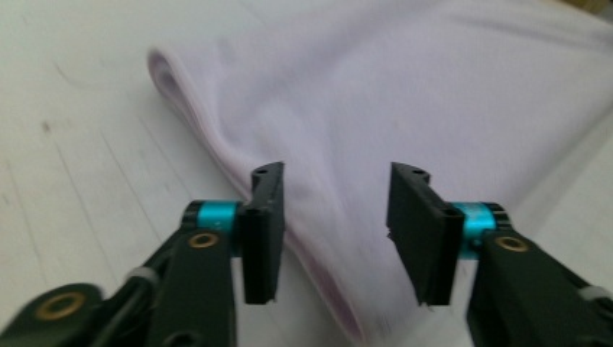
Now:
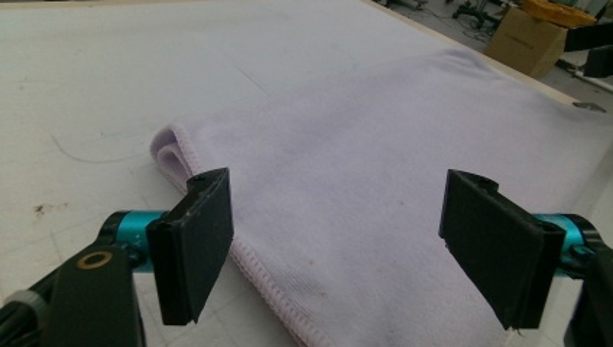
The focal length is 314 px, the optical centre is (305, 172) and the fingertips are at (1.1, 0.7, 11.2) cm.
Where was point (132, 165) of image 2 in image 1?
[130, 88]
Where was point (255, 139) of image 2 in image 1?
[248, 69]
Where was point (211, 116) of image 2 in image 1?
[206, 45]
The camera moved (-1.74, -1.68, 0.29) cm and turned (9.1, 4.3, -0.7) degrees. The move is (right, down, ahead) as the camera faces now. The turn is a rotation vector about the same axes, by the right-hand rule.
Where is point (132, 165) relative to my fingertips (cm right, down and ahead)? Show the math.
In image 1: (130, 88)
Lens distortion: small
Corrected for the turn = (130, 88) rotated by (-9.1, -4.3, 0.7) degrees = (104, 135)
Shift in y = 135 − 165 = -30 px
Pixels from centre = 135 − 172 = -37 px
Depth = (focal length × move down − pixels from centre × move ahead) ÷ shift = (314 × (-1.68) − (-37) × 0.29) ÷ (-30) = (-527.52 − (-10.73)) ÷ (-30) = -516.79 ÷ (-30) = 17.2 cm
Right of the camera = (x − centre x) × depth ÷ focal length = (132 − 305) × 17.2 ÷ 314 = -9.5 cm
Down from the camera = (y − centre y) × depth ÷ focal length = (165 − 172) × 17.2 ÷ 314 = -0.4 cm
Offset = (right, down, depth) − fingertips = (-9.5, -0.4, 17.2) − (1.1, 0.7, 11.2) = (-10.6, -1.1, 6.0) cm
Between the fingers? no
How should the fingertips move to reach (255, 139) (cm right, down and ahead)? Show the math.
In image 1: (248, 69)
Lens distortion: small
Corrected for the turn = (248, 69) rotated by (-9.1, -4.3, 0.7) degrees = (227, 120)
Shift in x = 227 − 255 = -28 px
Pixels from centre = 227 − 305 = -78 px
Depth = (focal length × move right − pixels from centre × move ahead) ÷ shift = (314 × (-1.74) − (-78) × 0.29) ÷ (-28) = (-546.36 − (-22.62)) ÷ (-28) = -523.74 ÷ (-28) = 18.7 cm
Right of the camera = (x − centre x) × depth ÷ focal length = (255 − 305) × 18.7 ÷ 314 = -3.0 cm
Down from the camera = (y − centre y) × depth ÷ focal length = (139 − 172) × 18.7 ÷ 314 = -2.0 cm
Offset = (right, down, depth) − fingertips = (-3.0, -2.0, 18.7) − (1.1, 0.7, 11.2) = (-4.1, -2.7, 7.5) cm
Between the fingers? no
